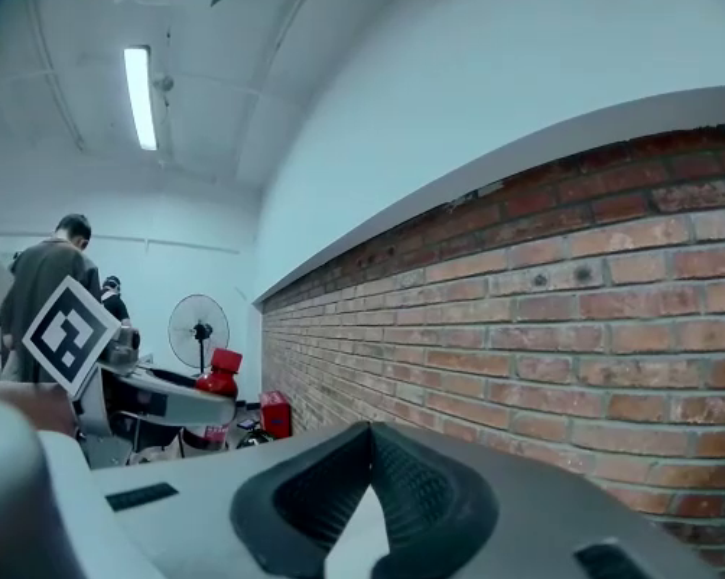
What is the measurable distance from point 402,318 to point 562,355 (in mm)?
433

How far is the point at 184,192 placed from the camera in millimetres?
2482

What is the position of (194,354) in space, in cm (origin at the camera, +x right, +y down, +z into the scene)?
(-178.8, 65.4, 194.6)

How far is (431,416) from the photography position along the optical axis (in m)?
0.510

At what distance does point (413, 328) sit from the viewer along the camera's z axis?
24.00 inches

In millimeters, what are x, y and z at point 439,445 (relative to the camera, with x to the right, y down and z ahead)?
(32, 65, 75)

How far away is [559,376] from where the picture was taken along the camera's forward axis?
0.957ft

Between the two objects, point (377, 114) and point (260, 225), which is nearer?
point (377, 114)

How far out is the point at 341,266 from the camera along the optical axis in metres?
1.014

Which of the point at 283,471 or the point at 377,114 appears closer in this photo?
the point at 283,471

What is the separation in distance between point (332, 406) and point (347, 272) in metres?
0.632

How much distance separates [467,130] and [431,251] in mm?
317

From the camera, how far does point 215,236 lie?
8.702ft

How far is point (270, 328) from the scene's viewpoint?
7.119 ft

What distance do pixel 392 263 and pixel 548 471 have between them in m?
0.696

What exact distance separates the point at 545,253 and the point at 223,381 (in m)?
0.543

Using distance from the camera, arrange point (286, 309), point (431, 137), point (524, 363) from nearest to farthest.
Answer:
point (524, 363), point (431, 137), point (286, 309)

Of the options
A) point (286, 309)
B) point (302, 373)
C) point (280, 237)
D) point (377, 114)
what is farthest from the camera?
point (286, 309)

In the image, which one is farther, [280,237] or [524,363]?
[280,237]

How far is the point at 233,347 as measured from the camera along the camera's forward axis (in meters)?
2.501

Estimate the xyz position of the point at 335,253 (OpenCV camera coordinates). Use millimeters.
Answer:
(-113, -153, 916)

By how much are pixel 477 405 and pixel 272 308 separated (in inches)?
84.59

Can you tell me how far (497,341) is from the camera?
40.7cm
